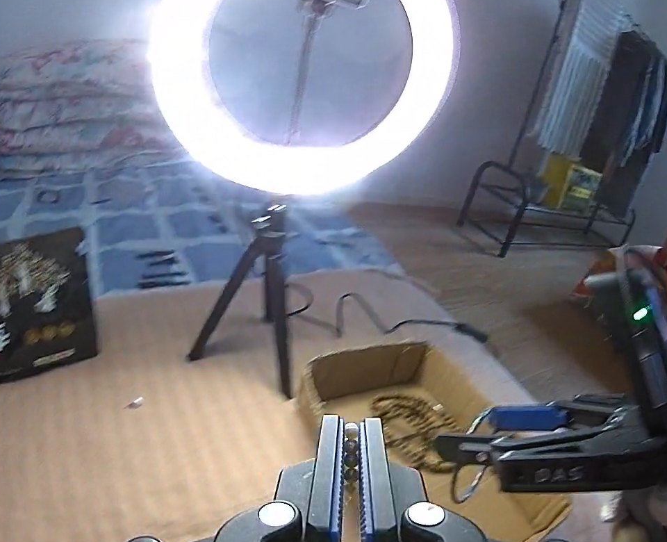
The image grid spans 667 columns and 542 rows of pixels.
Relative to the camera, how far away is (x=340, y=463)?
9.6cm

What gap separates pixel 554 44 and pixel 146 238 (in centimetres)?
183.0

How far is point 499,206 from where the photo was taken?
7.651 feet

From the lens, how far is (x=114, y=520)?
27.1cm

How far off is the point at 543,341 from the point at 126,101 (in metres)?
1.412

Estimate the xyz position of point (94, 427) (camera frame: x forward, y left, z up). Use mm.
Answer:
(345, 233, -143)

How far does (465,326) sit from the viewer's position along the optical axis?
0.652 m

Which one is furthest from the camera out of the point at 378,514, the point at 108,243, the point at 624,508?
the point at 108,243

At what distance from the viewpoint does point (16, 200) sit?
72.9cm

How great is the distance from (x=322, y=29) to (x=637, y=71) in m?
2.187

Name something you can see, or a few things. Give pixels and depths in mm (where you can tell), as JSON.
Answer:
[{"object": "tripod", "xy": [304, 57], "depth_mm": 319}, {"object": "box", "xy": [367, 366], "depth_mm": 456}, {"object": "pale bead necklace", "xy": [351, 439]}]

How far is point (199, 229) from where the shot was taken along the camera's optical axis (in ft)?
2.524

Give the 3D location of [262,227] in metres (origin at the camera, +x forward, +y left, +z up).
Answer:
(0.403, 0.068, 0.042)

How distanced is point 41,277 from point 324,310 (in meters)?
0.374

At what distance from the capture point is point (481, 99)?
1969 mm

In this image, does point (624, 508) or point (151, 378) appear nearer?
point (624, 508)

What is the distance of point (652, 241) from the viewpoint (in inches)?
93.15

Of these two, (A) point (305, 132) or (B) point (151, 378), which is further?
(B) point (151, 378)
